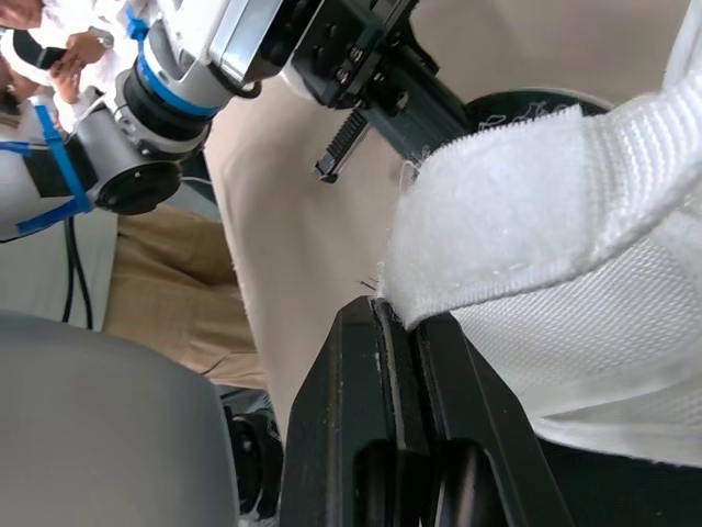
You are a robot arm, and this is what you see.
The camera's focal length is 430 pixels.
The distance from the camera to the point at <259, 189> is 0.33 meters.
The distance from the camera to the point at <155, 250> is 0.78 meters.
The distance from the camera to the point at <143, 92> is 0.26 meters.
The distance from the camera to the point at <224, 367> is 0.78 meters.
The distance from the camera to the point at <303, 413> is 0.06 meters.
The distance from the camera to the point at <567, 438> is 0.14 meters.
